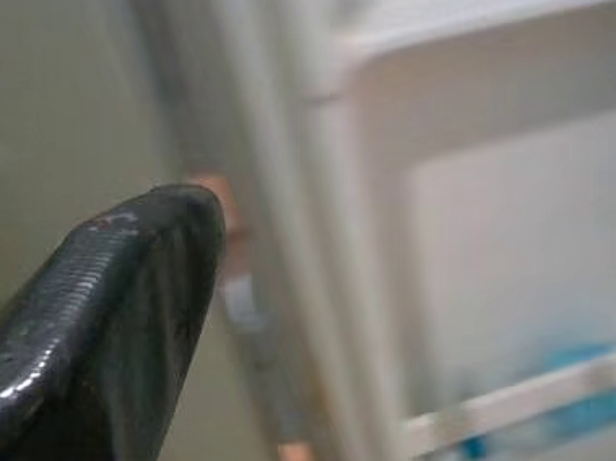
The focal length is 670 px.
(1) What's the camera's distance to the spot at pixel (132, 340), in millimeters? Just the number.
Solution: 74
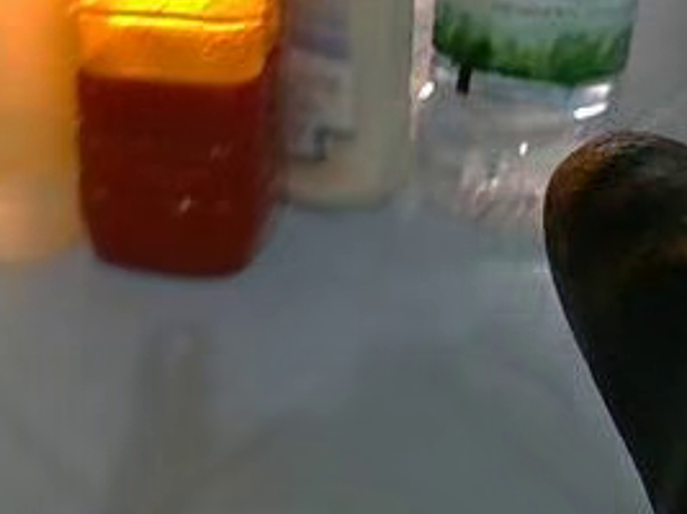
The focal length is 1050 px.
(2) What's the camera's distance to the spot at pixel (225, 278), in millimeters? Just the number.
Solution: 294
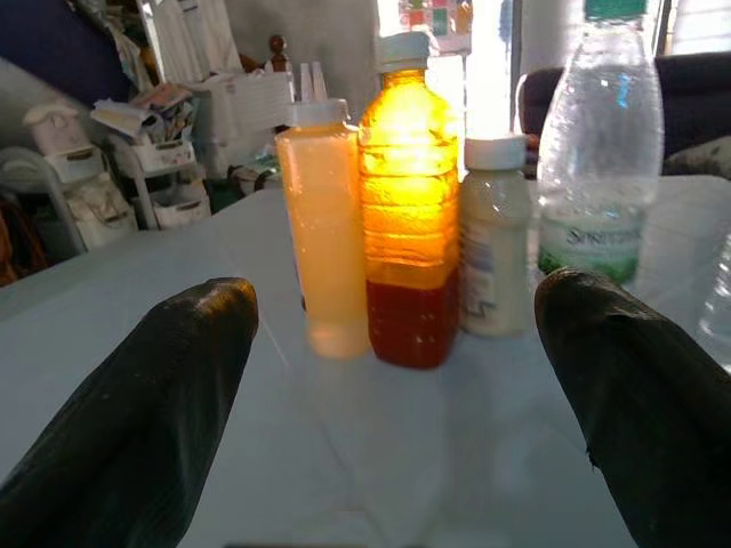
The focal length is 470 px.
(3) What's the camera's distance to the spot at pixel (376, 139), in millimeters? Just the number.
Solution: 265
